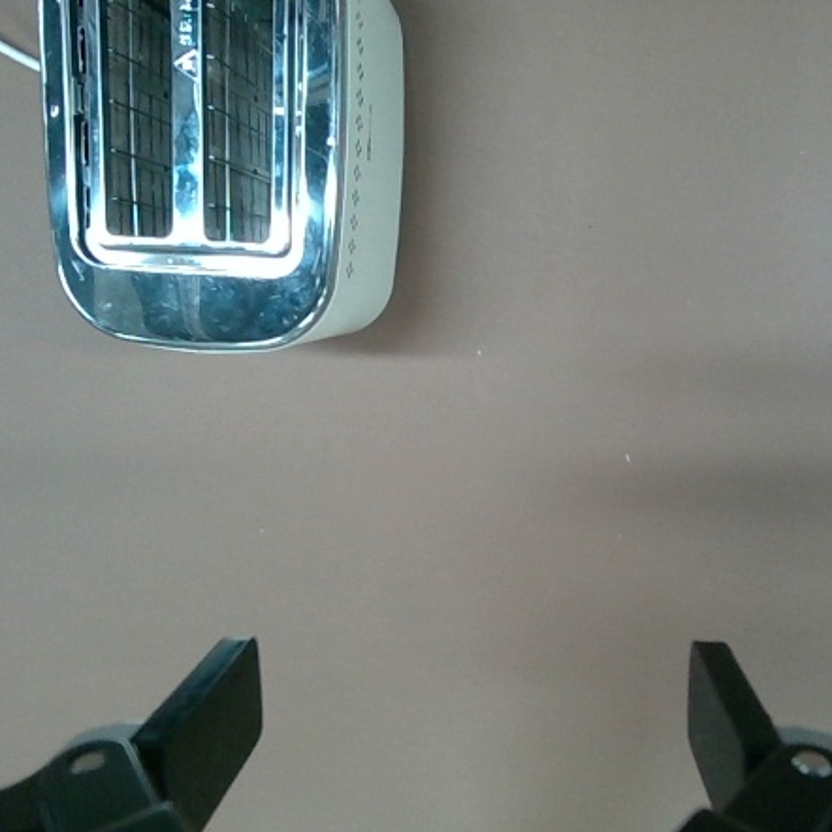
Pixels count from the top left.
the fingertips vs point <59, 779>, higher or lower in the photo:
higher
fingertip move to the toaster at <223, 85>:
15.0 centimetres to the left / 21.5 centimetres up / 24.4 centimetres forward
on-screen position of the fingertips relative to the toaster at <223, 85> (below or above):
below
